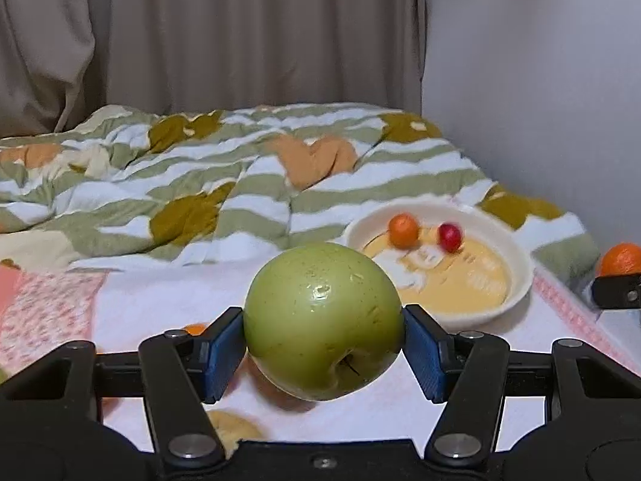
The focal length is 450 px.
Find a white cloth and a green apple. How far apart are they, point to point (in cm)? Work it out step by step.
White cloth: at (157, 306), depth ≈ 41.3 cm
Green apple: at (324, 329), depth ≈ 12.5 cm
Gap in the image plane ≈ 17.5 cm
Depth gap = 41.3 − 12.5 = 28.8 cm
Straight-line distance = √(gap in the image plane² + depth gap²) = √(17.5² + 28.8²) = 33.7 cm
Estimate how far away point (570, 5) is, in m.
0.831
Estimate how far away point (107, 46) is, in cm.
124.1
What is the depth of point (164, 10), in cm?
128.1
